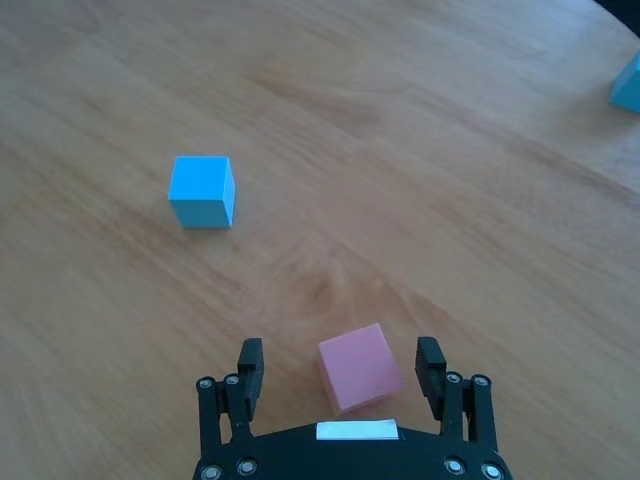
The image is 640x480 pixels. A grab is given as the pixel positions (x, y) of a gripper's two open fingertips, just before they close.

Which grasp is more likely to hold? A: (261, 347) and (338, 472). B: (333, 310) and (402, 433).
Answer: B

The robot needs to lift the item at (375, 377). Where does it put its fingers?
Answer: [[303, 391], [402, 356]]

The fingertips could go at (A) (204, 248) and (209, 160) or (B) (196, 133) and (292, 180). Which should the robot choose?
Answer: A

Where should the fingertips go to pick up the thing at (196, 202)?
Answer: [[164, 201], [251, 202]]

